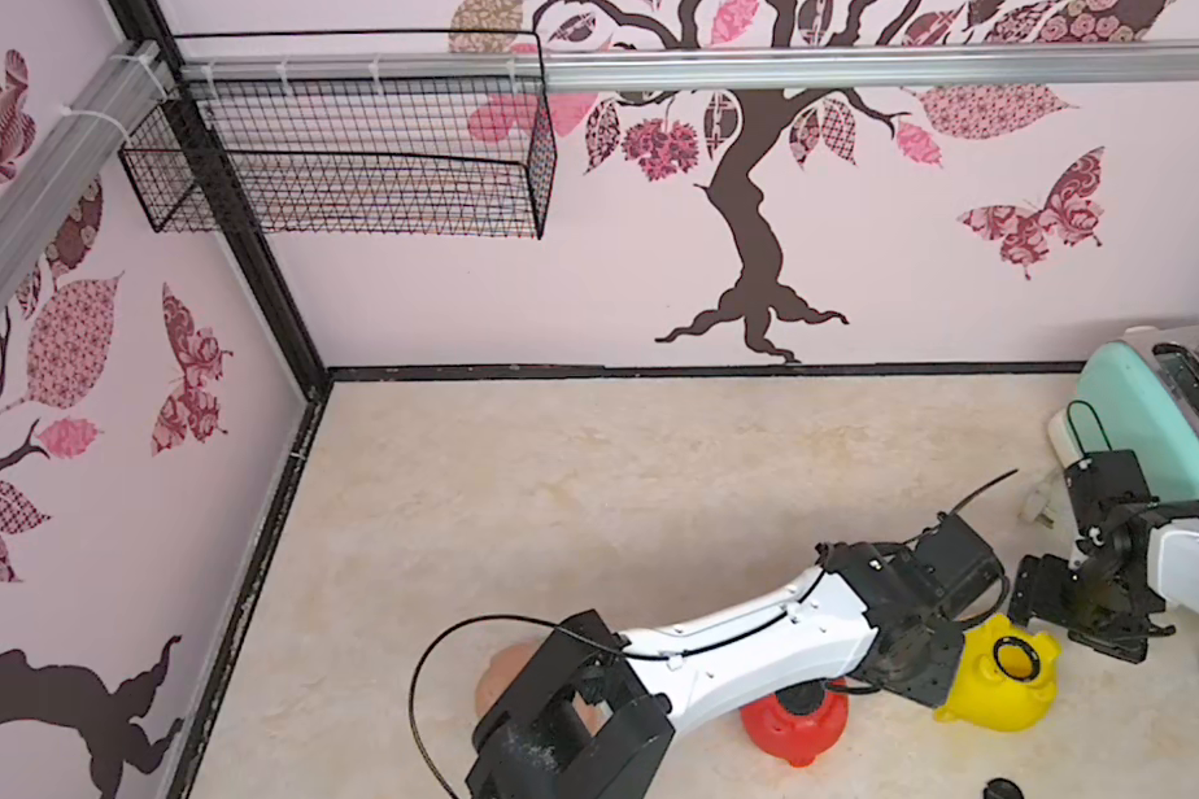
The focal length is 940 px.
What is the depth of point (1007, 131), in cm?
104.4
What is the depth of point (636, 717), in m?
0.50
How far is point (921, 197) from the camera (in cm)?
110.5
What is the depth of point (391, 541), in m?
1.07
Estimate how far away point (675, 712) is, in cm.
52.4
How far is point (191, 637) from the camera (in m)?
0.98
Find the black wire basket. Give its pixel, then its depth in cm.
(256, 136), 96.7 cm
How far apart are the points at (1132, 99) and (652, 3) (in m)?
0.52
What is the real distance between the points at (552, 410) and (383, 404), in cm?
21.9
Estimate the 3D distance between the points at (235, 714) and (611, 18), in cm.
78.2
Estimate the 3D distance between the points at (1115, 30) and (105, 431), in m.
1.05
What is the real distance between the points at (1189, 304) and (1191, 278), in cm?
3.5
